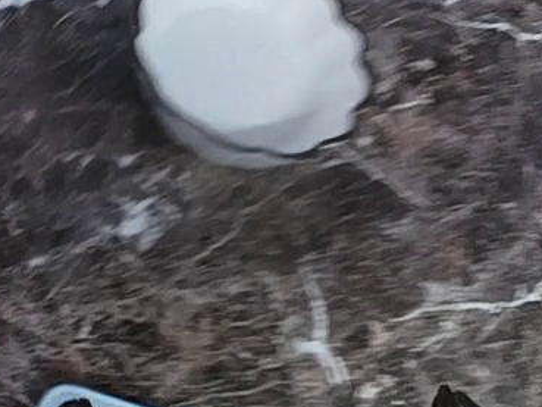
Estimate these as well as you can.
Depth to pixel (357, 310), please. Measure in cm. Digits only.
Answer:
28.8
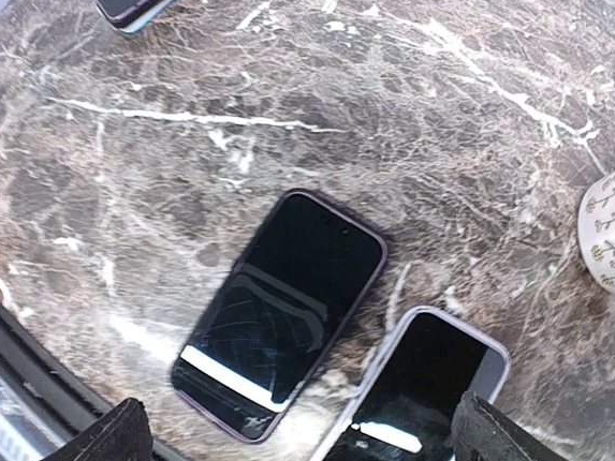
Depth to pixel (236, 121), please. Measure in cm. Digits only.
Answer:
24.9
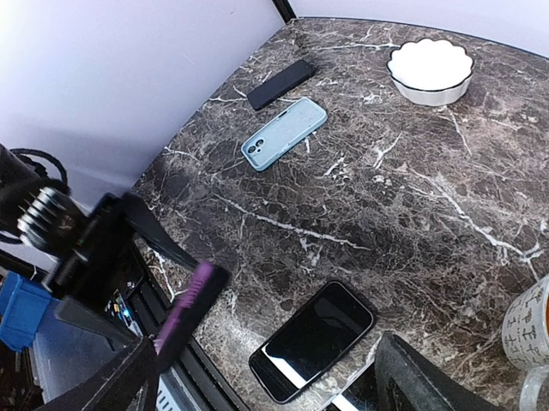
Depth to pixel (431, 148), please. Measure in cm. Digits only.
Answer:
34.8
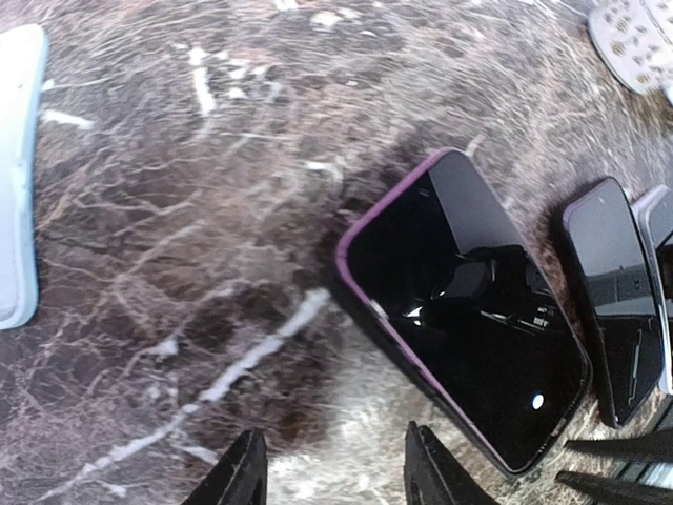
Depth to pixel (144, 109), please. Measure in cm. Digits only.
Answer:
13.4
